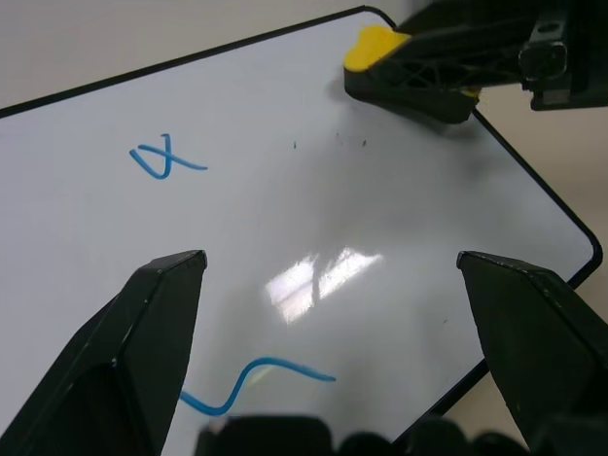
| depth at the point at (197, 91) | 7.7 in |
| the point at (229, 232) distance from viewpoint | 6.4 in |
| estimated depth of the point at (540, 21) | 4.8 in |
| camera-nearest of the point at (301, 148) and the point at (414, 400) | The point at (414, 400) |
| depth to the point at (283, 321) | 5.9 in |
